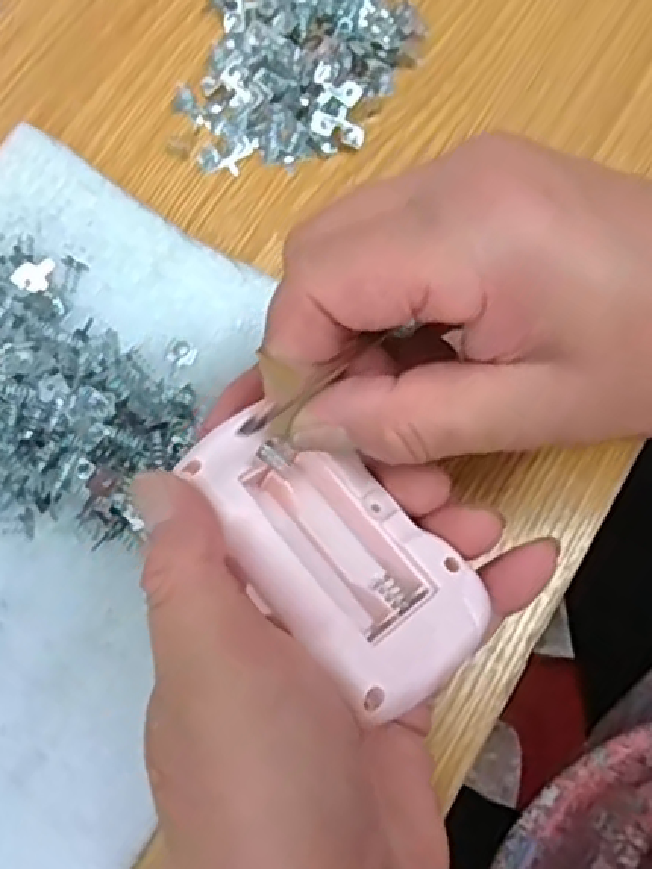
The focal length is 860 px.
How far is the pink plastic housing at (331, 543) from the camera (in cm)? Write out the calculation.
Edge pixels: (220, 424), (450, 680)
True size ≈ 9.0 cm
Apparent size = √((450 - 220)² + (680 - 424)²) = 344 px
Depth = focal length × true size / apparent size = 860 × 9.0 / 344 = 22.5 cm
